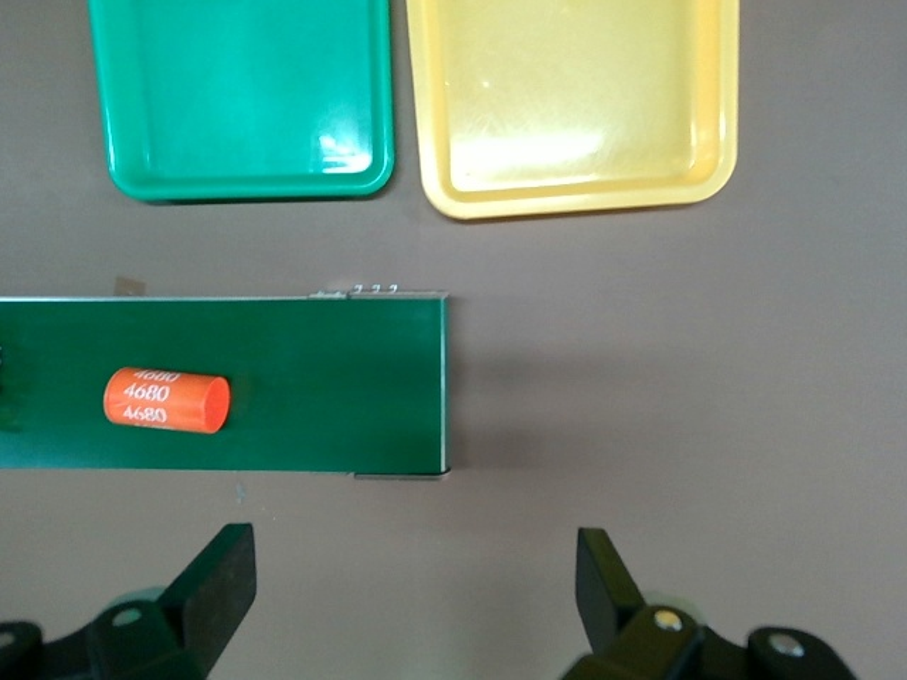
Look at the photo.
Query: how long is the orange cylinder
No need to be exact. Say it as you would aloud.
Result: ninety-six millimetres
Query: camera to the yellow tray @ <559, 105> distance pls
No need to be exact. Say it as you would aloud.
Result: four hundred seventy-seven millimetres
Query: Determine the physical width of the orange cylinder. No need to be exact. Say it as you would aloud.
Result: forty-six millimetres
